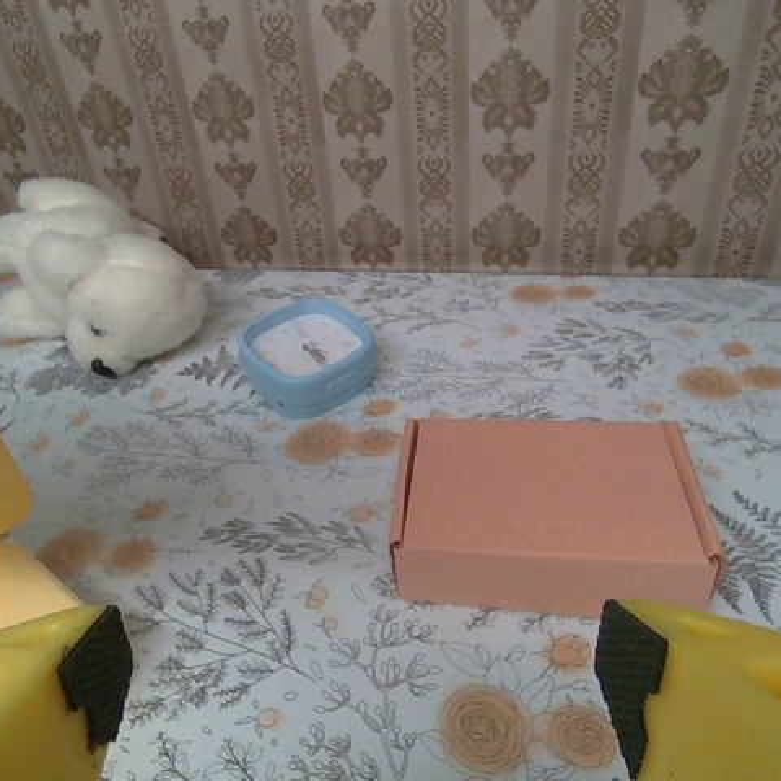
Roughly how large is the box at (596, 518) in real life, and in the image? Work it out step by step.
Actual size ≈ 15.2 cm
Edge pixels: (395, 514), (712, 521)
Size in pixels = √((712 − 395)² + (521 − 514)²) = 317 px
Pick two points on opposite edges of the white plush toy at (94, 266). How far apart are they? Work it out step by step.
Actual size ≈ 15.7 cm
Edge pixels: (24, 337), (141, 221)
Size in pixels = √((141 − 24)² + (337 − 221)²) = 165 px
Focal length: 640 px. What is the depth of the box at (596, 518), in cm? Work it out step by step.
Depth = focal length × actual size / size in pixels = 640 × 15.2 / 317 = 30.7 cm
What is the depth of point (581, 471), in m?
0.338
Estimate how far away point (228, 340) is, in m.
0.576
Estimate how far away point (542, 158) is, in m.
0.590
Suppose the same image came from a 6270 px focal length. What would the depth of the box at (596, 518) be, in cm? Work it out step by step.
Depth = focal length × actual size / size in pixels = 6270 × 15.2 / 317 = 300.6 cm
